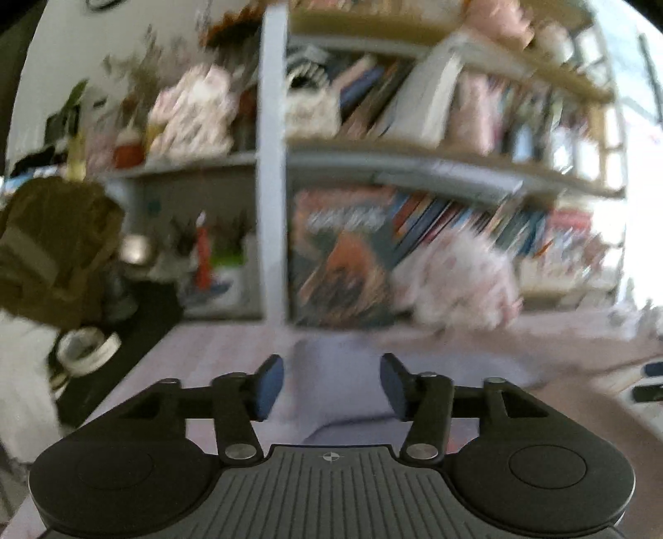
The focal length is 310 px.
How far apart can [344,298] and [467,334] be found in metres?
0.215

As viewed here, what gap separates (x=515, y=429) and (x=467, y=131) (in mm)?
597

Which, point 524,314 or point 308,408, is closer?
point 308,408

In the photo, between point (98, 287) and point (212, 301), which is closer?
point (98, 287)

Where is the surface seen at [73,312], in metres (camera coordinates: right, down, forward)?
(-0.371, 0.039, 0.326)

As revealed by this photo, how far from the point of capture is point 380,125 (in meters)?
0.552

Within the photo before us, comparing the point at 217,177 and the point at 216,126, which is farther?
the point at 217,177

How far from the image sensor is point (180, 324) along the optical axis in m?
0.528

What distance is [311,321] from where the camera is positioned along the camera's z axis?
52.1 cm

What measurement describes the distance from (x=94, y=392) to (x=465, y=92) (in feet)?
2.553

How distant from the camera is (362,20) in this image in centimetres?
46.5

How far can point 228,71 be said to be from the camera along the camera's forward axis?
0.599 meters

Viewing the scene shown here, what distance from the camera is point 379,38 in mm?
527

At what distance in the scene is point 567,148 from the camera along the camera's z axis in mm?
513

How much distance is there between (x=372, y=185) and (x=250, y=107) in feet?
1.027

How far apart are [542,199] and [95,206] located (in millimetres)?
1026

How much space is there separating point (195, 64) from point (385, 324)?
812mm

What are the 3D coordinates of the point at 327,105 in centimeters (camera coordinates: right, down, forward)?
(-0.9, -32.3, 48.9)

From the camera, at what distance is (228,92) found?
0.462 metres

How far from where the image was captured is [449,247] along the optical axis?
0.504 meters

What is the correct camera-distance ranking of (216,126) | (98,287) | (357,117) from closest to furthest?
(98,287) < (216,126) < (357,117)

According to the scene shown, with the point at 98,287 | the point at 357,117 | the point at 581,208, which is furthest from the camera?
the point at 581,208

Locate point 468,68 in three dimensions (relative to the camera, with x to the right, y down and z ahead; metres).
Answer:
(0.295, -0.474, 0.502)
